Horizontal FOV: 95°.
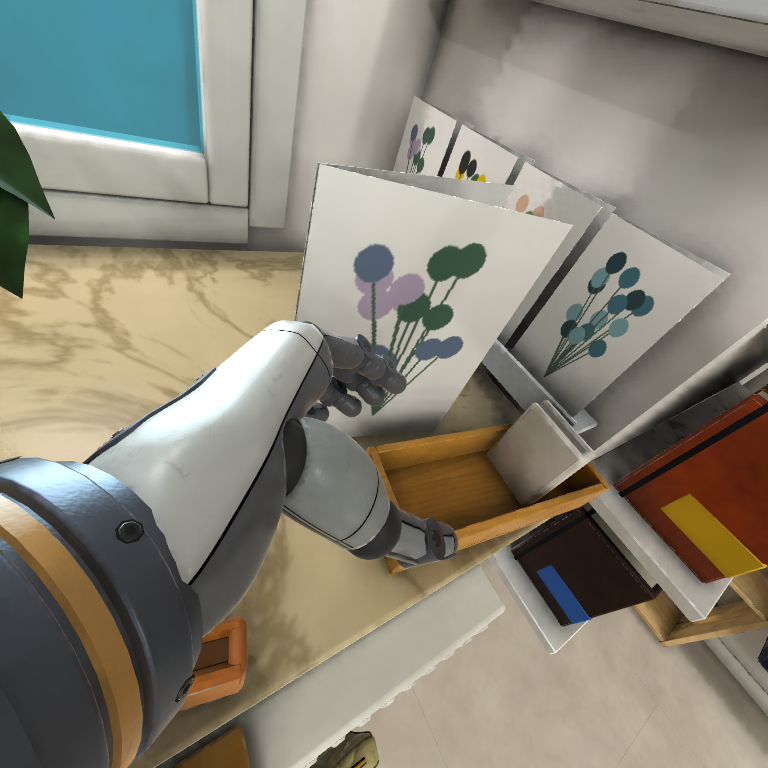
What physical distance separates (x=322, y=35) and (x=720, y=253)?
0.529m

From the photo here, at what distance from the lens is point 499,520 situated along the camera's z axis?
0.314m

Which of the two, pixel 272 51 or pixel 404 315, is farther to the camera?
pixel 272 51

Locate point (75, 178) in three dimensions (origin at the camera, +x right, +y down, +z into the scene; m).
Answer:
(-0.374, -0.249, 0.422)

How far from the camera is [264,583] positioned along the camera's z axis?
0.272 meters

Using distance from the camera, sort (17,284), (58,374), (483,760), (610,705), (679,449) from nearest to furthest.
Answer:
1. (17,284)
2. (58,374)
3. (679,449)
4. (483,760)
5. (610,705)

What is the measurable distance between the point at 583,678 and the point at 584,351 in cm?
151.1

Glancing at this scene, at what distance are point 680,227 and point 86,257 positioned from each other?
26.86 inches

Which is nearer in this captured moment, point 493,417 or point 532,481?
point 532,481

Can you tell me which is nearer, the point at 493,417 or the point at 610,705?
the point at 493,417

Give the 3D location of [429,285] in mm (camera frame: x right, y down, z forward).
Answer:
(34, -74, 261)

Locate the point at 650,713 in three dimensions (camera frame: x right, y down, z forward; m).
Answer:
(0.952, 1.177, 1.246)

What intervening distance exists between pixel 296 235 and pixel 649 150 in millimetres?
518

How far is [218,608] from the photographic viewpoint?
0.071m

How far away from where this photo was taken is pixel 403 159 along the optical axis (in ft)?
1.758

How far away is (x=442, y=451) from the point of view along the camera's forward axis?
379mm

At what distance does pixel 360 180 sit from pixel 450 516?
0.302m

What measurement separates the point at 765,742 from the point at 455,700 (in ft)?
4.091

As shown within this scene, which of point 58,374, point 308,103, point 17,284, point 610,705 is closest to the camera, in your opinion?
point 17,284

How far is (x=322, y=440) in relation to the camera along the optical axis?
9.9cm

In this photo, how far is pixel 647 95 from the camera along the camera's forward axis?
329 mm

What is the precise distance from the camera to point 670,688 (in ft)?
4.346

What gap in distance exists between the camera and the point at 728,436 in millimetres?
382
